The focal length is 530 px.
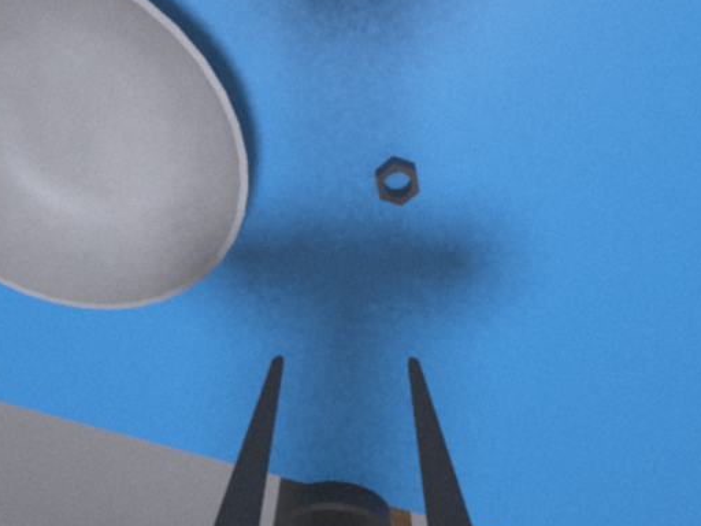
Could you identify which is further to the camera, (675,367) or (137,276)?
(675,367)

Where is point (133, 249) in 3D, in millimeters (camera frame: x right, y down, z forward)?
(-107, -6, 261)

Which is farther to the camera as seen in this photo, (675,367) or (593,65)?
(675,367)

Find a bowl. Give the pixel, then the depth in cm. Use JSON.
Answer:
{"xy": [69, 130], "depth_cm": 24.1}

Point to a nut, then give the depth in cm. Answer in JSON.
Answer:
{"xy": [401, 192], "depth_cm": 25.3}

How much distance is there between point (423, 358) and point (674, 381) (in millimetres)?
157

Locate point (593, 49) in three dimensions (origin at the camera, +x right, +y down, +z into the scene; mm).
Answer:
(103, -90, 220)

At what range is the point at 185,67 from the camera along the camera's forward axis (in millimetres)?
211

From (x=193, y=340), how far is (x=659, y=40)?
28.0 cm

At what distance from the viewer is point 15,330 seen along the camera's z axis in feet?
1.03

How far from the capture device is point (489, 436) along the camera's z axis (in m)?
0.36

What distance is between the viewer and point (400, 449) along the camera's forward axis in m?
0.36

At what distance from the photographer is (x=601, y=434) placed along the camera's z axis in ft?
1.16

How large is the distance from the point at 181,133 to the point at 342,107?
0.245 ft

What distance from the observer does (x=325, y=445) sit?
36.4cm

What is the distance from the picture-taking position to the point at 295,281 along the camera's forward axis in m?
0.29

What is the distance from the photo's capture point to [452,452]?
1.200ft

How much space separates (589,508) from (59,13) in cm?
45.2
